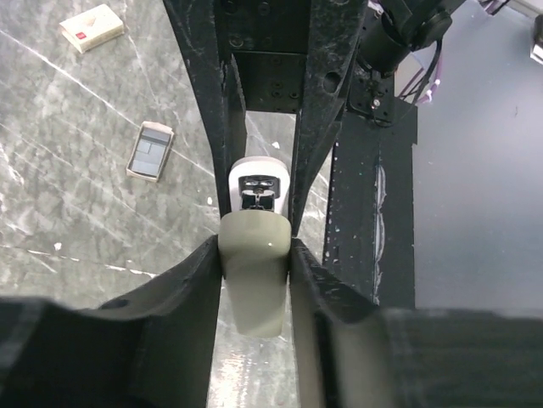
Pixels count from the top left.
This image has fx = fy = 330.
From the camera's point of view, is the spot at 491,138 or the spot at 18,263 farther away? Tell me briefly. The spot at 491,138 lies farther out.
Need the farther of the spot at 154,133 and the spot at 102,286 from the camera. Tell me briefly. Looks like the spot at 154,133.
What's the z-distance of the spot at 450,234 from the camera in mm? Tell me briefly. About 430 millimeters.
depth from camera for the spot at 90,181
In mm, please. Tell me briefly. Roughly 315 millimeters from the viewpoint.
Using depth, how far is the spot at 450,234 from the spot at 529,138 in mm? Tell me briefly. ~276 millimeters
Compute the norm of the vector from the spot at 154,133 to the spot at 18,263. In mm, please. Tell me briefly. roughly 167 millimeters
